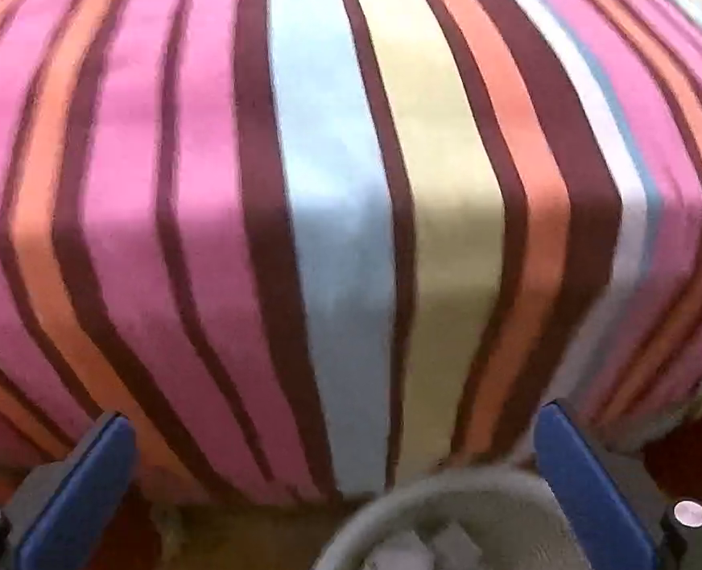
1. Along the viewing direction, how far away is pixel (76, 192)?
about 0.143 m
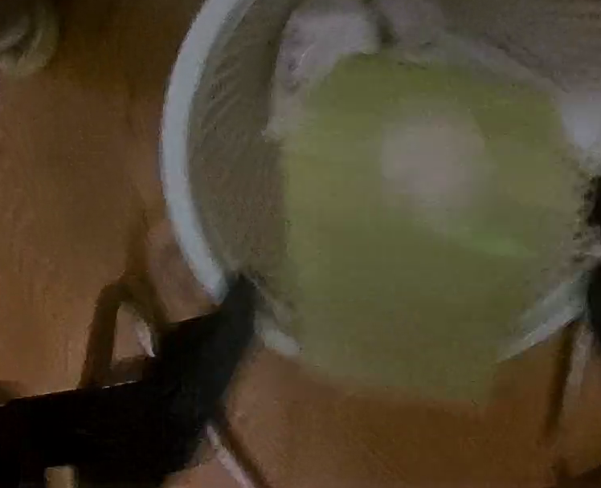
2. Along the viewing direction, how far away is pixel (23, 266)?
about 0.491 m
